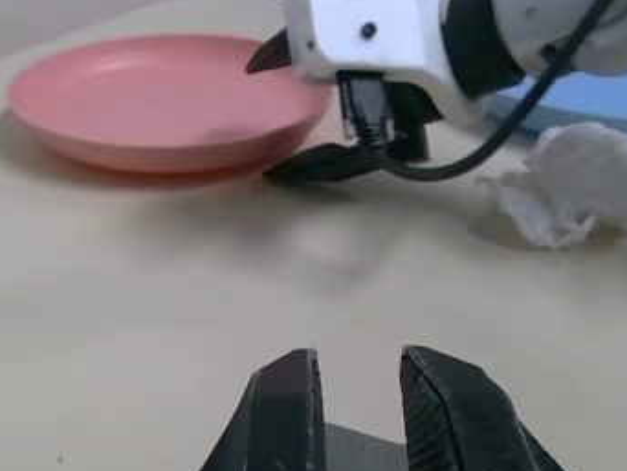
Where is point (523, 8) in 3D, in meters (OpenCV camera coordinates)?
(0.082, -0.089, 0.295)

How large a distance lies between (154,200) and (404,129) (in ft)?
0.422

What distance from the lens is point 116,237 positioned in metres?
0.332

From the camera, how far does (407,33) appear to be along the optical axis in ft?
0.966

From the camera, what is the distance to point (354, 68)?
283 mm

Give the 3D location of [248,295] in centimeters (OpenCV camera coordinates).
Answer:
(-2.7, 2.5, 29.7)

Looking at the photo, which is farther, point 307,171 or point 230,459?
point 307,171

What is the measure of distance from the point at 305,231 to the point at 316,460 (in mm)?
274

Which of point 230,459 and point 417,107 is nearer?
point 230,459

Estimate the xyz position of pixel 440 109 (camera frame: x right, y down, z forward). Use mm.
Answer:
(55, -55, 323)

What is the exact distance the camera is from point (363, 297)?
0.977 feet

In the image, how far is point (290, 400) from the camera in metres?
0.078

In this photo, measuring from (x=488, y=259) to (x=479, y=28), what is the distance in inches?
3.85

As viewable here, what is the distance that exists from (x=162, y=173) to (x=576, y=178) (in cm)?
20.2

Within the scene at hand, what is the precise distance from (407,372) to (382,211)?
0.267 meters

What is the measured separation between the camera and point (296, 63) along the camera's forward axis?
0.951 feet

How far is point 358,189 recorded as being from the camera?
0.379 metres

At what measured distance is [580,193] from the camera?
33.6 cm

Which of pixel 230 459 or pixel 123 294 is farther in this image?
pixel 123 294

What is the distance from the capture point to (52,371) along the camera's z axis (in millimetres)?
250

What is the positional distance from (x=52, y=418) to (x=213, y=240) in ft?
0.409
